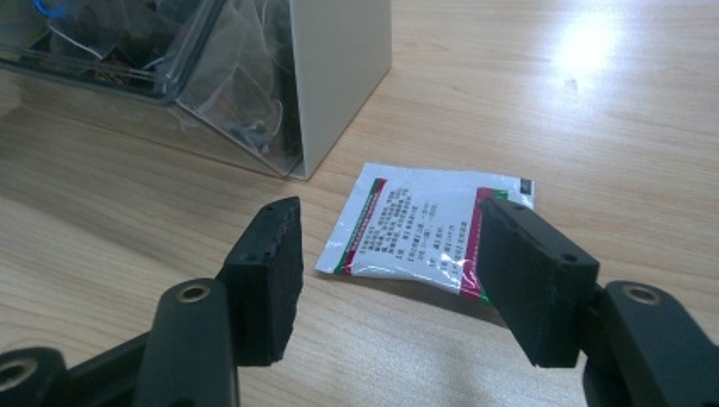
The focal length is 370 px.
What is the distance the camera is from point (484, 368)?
5.21 inches

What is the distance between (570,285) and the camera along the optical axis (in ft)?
0.22

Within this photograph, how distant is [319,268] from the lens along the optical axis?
0.16 metres

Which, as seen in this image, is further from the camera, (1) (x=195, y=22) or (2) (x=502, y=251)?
(1) (x=195, y=22)

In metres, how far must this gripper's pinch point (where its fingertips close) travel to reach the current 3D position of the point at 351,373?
0.06

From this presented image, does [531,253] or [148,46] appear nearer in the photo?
[531,253]

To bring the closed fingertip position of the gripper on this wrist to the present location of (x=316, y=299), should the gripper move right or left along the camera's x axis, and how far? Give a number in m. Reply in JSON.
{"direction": "left", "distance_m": 0.027}

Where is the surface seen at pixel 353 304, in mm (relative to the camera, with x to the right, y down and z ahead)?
(-2, 42, 153)

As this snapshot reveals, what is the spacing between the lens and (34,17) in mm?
177

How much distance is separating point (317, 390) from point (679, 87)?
267 millimetres

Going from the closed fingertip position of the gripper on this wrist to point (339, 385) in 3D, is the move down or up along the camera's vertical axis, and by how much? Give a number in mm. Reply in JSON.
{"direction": "down", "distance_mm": 59}

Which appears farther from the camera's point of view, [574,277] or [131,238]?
[131,238]

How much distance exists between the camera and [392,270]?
0.15 meters

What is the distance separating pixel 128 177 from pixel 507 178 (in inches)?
8.37

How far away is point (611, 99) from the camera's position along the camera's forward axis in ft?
0.73

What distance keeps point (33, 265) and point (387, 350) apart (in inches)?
7.01

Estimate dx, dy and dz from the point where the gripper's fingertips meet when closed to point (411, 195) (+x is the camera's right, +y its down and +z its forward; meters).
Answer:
(0.016, -0.010, 0.064)

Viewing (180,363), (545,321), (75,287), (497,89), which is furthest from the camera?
(497,89)

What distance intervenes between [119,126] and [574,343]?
280 millimetres

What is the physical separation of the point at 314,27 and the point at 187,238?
11.8 cm

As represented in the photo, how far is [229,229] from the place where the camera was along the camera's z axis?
184 mm

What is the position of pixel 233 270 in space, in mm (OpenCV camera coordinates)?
(-23, 12, 68)

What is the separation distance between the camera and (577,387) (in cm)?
12.6

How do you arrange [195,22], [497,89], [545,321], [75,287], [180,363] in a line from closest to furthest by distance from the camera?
1. [180,363]
2. [545,321]
3. [195,22]
4. [75,287]
5. [497,89]

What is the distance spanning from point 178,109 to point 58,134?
0.642ft

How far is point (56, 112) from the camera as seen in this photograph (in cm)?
27.2

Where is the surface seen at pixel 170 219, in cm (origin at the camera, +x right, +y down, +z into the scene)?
(-9.9, 0.9, 19.2)
